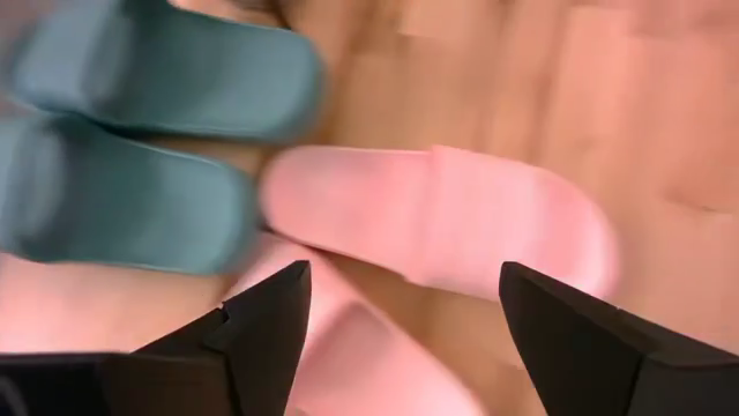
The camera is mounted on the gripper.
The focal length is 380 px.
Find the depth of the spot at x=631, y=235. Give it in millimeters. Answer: 272 mm, roughly.
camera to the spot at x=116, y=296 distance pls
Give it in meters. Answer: It's 0.282 m away.
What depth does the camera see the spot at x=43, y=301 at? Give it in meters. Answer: The depth is 0.290 m.
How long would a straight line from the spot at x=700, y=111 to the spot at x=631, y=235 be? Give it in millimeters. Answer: About 107 mm, straight-line.
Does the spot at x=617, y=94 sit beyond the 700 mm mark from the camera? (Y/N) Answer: N
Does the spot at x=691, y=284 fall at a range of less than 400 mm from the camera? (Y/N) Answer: Y
